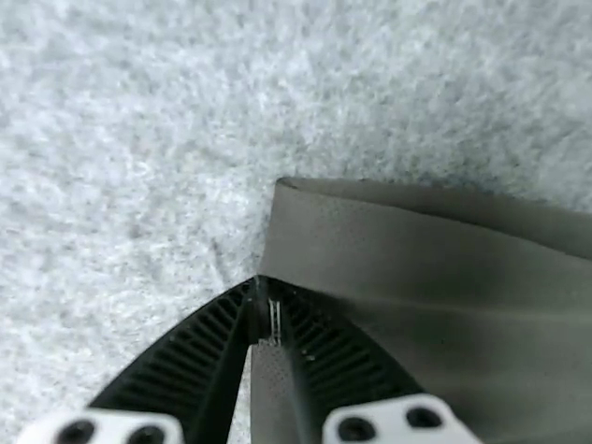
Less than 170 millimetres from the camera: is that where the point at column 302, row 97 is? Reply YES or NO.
YES.
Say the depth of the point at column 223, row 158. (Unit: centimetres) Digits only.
11
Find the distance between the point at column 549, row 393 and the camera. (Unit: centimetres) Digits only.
14
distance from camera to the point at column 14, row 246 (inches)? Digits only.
5
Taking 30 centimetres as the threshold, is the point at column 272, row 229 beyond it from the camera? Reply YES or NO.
NO.
